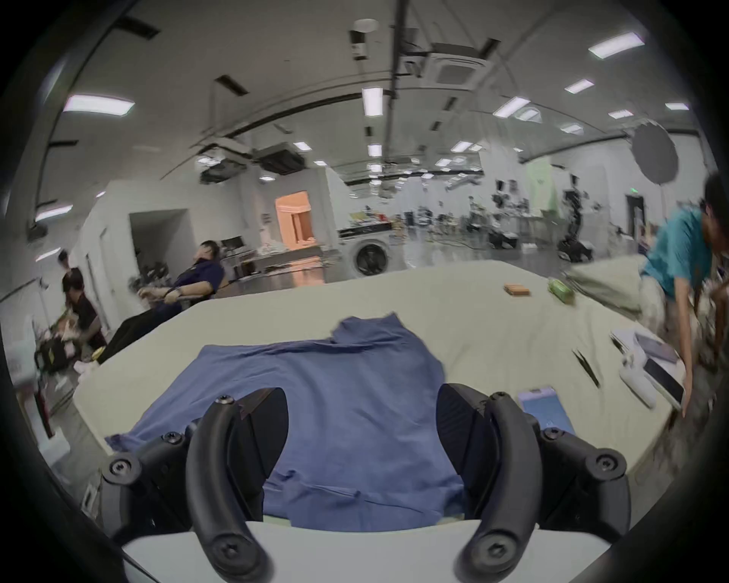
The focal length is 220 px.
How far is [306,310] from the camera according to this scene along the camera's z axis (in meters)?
0.824

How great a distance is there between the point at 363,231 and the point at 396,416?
2.039 m

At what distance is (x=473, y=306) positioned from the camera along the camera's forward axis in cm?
61.7

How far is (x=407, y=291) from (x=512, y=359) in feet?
1.731

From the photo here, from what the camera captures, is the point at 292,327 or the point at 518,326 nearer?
the point at 518,326

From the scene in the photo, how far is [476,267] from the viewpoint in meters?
1.038

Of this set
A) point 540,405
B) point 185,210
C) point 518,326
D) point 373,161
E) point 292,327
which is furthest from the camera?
point 373,161

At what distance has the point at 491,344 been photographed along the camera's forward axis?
42.6cm

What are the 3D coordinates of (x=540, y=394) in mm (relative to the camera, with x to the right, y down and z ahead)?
(285, 166, 248)

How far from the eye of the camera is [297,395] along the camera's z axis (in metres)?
0.379

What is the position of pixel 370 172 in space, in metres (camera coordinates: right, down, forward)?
(0.202, -4.558, 7.398)

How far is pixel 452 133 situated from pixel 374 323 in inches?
363.29

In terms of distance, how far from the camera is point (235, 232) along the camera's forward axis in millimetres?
6045

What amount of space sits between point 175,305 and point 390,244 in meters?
2.004

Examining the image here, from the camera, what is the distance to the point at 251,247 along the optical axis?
643.7cm

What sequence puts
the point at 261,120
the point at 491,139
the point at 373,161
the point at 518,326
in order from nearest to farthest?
the point at 518,326
the point at 261,120
the point at 491,139
the point at 373,161

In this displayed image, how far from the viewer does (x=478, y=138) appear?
549.0 cm

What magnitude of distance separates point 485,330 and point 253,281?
6126 mm

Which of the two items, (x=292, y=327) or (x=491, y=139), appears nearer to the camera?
(x=292, y=327)

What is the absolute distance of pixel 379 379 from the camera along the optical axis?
387mm

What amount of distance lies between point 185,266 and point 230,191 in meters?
2.905

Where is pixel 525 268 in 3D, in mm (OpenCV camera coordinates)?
(2514, -369, 2756)

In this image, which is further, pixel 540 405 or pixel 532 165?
pixel 532 165
